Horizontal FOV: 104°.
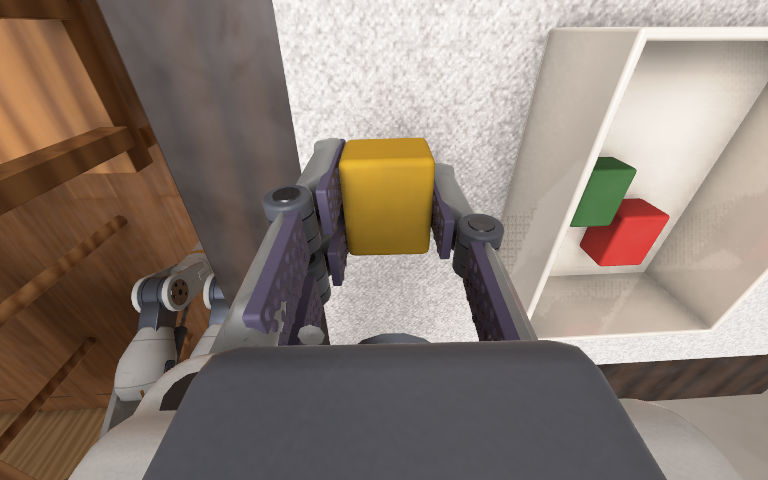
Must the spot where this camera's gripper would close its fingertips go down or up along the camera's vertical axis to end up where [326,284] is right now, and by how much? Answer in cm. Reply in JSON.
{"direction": "down", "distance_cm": 3.4}

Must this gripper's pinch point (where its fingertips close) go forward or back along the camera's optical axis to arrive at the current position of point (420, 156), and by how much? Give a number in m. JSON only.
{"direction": "back", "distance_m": 0.022}

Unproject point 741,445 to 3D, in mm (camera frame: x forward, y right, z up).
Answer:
(1658, 1974, -1135)

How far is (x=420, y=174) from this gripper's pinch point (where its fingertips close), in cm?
2.5

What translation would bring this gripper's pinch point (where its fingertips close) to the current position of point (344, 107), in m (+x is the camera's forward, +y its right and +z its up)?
(0.071, -0.028, 0.073)

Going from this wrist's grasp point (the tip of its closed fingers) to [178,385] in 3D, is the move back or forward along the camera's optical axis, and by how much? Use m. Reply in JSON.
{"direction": "back", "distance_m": 0.086}

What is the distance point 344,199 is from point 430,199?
0.034m

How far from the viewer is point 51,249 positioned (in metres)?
1.125

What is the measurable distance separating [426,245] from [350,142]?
0.178ft

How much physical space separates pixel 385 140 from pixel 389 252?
4.8cm

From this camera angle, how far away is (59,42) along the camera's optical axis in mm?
393

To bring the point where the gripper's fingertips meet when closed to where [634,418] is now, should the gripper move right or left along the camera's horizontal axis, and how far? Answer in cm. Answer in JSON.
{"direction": "right", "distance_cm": 3.0}

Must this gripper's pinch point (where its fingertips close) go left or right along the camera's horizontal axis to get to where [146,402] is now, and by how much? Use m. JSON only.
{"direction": "left", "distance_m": 0.036}

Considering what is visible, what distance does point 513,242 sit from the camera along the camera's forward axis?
9.46 inches

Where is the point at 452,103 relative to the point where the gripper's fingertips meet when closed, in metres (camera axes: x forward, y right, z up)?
(0.074, 0.045, 0.077)

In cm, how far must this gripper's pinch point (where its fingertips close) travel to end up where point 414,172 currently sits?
2.5

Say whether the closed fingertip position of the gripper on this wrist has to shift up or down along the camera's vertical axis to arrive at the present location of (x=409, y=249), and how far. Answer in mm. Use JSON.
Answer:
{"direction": "down", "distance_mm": 21}

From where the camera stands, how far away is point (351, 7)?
0.567ft

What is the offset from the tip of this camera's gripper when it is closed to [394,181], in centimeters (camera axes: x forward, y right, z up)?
(-2.0, 0.2, 0.5)

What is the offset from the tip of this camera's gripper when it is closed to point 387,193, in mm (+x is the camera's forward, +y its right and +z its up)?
(-17, 0, 1)
